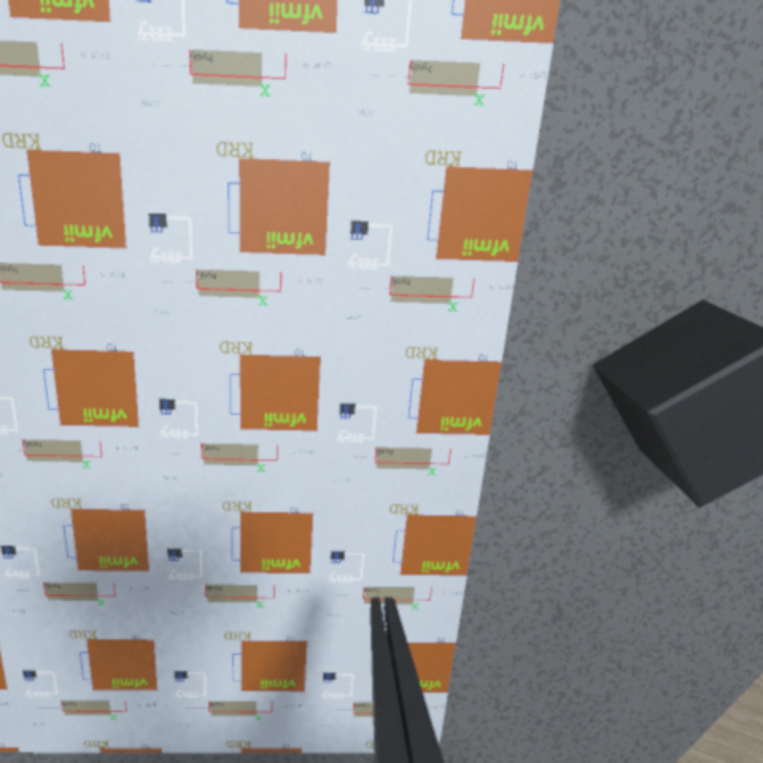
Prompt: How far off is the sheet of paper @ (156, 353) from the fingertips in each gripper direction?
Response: left by 0.060 m, up by 0.037 m, forward by 0.060 m

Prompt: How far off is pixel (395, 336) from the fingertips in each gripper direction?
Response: right by 0.009 m, up by 0.042 m, forward by 0.061 m

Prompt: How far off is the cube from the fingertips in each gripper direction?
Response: right by 0.082 m, up by 0.037 m, forward by 0.027 m

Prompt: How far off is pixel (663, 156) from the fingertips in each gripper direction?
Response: right by 0.077 m, up by 0.091 m, forward by 0.063 m

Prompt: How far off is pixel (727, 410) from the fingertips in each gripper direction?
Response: right by 0.087 m, up by 0.034 m, forward by 0.027 m

